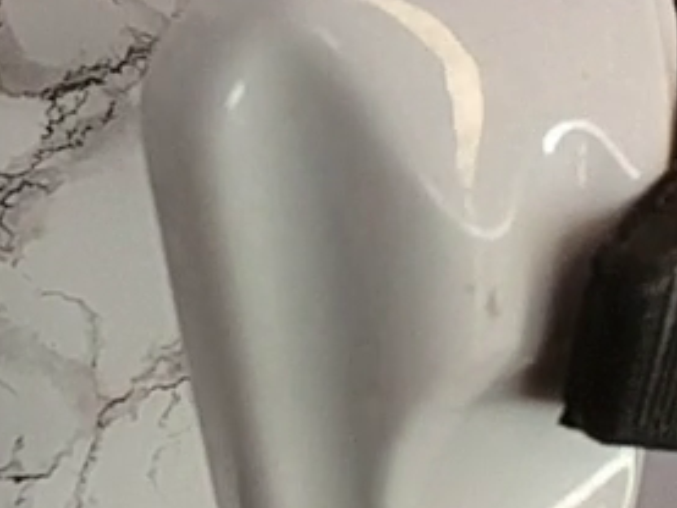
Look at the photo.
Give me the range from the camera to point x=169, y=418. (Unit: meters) That's 0.270 meters.
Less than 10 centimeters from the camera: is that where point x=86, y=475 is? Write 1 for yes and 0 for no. 0
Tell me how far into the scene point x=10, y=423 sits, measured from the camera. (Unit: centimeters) That's 21.3 centimeters.
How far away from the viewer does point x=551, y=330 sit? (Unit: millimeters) I'd estimate 59 millimeters.
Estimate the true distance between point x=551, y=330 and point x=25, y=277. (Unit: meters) Around 0.205 meters, point to point.
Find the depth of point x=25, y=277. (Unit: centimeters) Around 23.3 centimeters.
